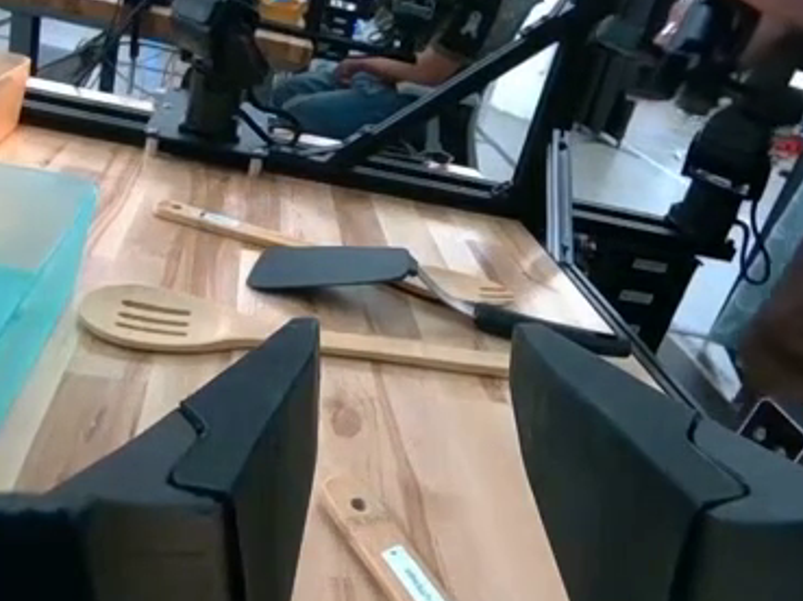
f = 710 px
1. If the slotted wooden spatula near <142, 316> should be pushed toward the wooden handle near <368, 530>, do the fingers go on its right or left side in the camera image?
left
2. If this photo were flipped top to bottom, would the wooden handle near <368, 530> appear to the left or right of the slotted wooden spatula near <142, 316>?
right
